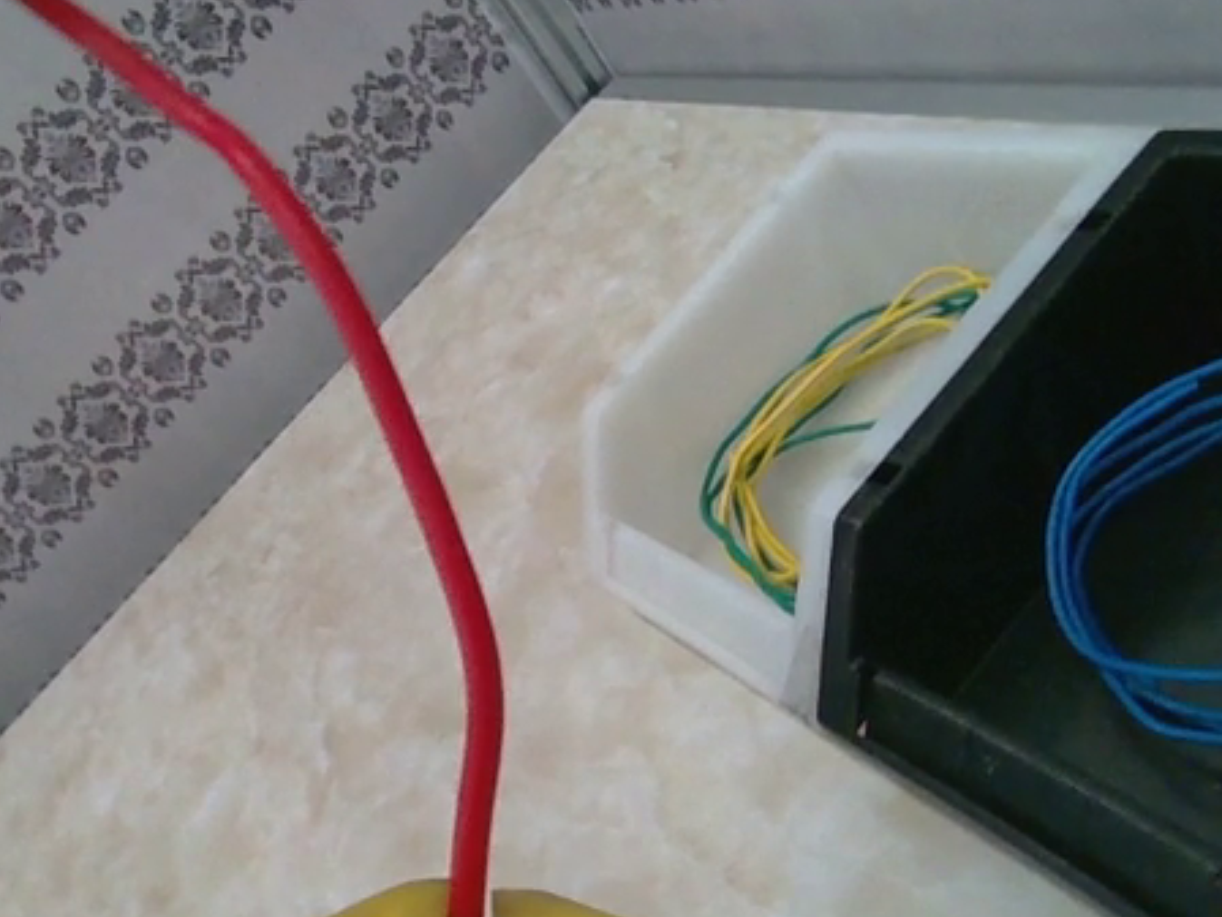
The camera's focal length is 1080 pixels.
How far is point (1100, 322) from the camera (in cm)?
28.8
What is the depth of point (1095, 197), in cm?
28.7
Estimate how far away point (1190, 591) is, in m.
0.287
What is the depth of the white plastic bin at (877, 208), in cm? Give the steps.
Physical span ≈ 18.5 cm
Edge pixels: (663, 626), (949, 132)
Span in the image = √((949 - 663)² + (626 - 132)²) = 571 px
Distance = focal length · physical span / span in the image = 1080 · 18.5 / 571 = 35.0 cm
